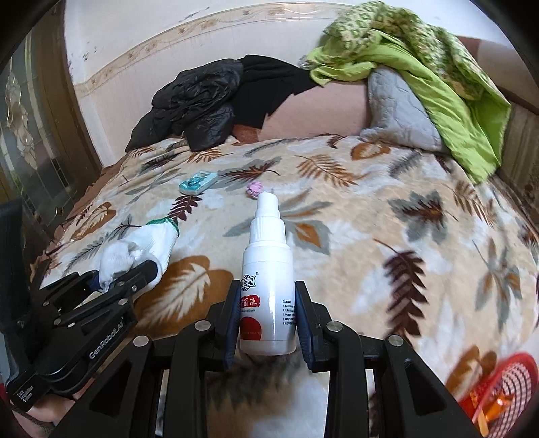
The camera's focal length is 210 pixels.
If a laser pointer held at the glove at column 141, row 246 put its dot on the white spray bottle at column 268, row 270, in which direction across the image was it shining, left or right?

right

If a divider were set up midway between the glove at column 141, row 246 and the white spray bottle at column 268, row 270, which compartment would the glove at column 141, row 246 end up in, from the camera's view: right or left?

left

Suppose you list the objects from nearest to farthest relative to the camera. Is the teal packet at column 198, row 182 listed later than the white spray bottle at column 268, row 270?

yes

